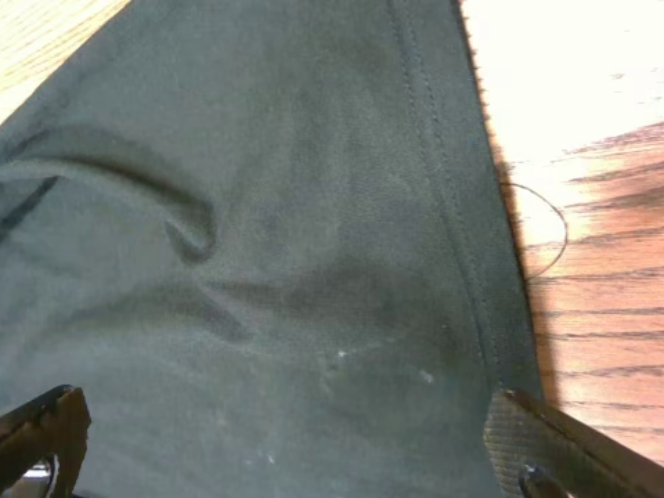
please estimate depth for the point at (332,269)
17.6 centimetres
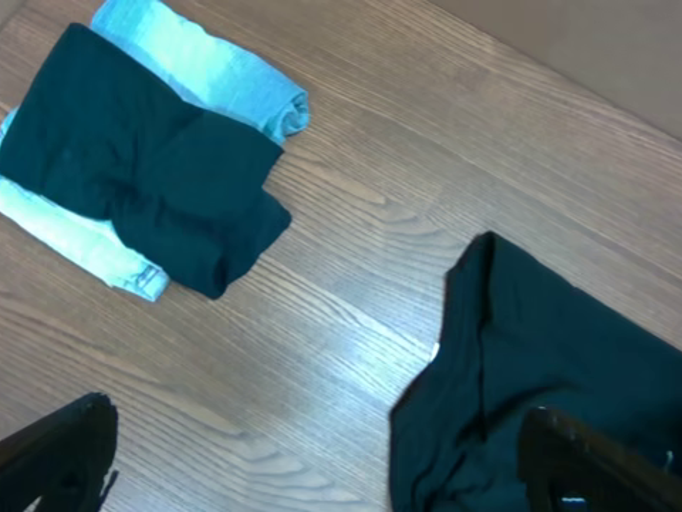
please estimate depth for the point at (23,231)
45.8 centimetres
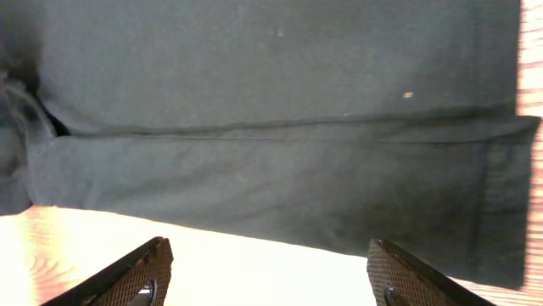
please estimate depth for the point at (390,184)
16.8 centimetres
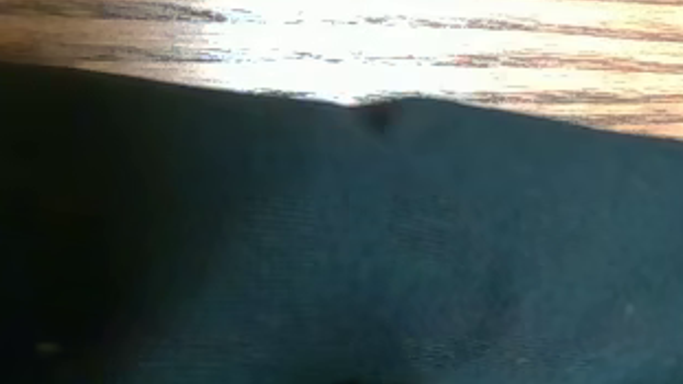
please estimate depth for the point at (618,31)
10.7 centimetres
